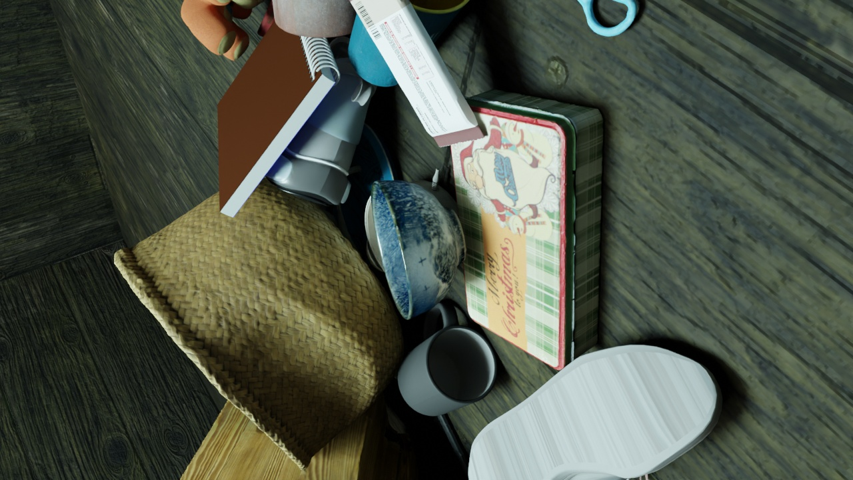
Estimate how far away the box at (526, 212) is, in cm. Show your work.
Opposite edges: (528, 95), (521, 349)
True span ≈ 19.7 cm
Span in pixels = √((528 − 521)² + (349 − 95)²) = 254 px
Focal length ≈ 610 px
Distance = focal length × true span / span in pixels = 610 × 19.7 / 254 = 47.3 cm
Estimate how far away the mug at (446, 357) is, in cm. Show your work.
Opposite edges: (473, 329), (422, 415)
True span ≈ 10.5 cm
Span in pixels = √((473 − 422)² + (415 − 329)²) = 100 px
Distance = focal length × true span / span in pixels = 610 × 10.5 / 100 = 64.0 cm
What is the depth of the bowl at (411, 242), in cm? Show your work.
Opposite edges: (375, 181), (430, 309)
True span ≈ 11.4 cm
Span in pixels = √((430 − 375)² + (309 − 181)²) = 139 px
Distance = focal length × true span / span in pixels = 610 × 11.4 / 139 = 50.0 cm
